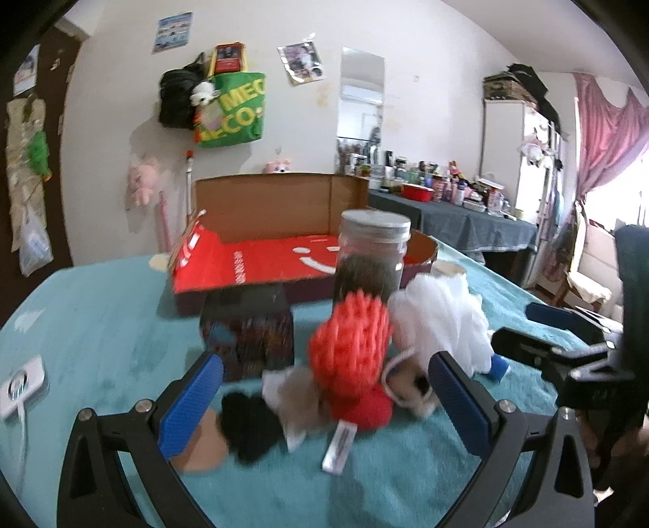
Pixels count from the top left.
Q: How far back from the lens is the point at (289, 96)? Tell me briefly.
A: That's 107.1 centimetres.
Q: How far off is the point at (298, 379) from whoever took this picture? Tell me briefly.
A: 17.7 centimetres, roughly.
Q: Find the distance between the point at (491, 216) and the camera. Tell me briefly.
A: The camera is 113.2 centimetres from the point at (491, 216).
Q: Of the two, the point at (259, 88) and the point at (172, 245), which is closest to the camera? Tell me briefly.
A: The point at (259, 88), by the look of it.
Q: I want the one farther from the camera, the point at (425, 417) or the point at (245, 109). Tell me briefly.
A: The point at (245, 109), it's more distant.
Q: Tell me the distance between the point at (289, 96) and the point at (172, 245). Tell me briefly.
A: Looks like 105.2 centimetres.
